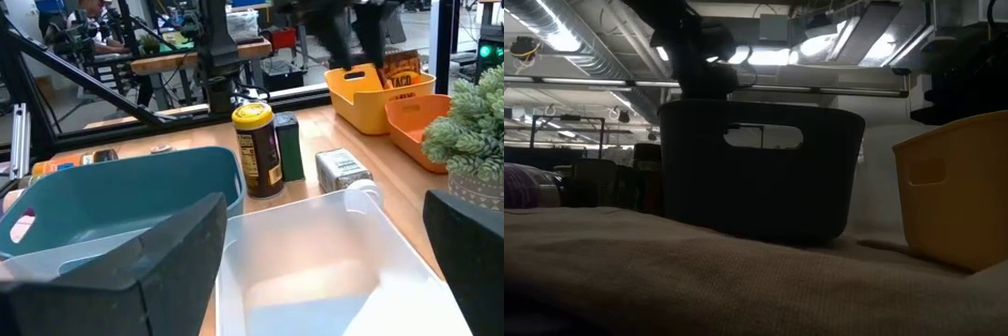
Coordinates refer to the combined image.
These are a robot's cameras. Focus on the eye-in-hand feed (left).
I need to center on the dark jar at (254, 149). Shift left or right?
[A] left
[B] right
A
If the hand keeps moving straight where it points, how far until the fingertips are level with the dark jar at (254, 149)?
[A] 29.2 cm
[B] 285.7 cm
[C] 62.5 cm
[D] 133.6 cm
A
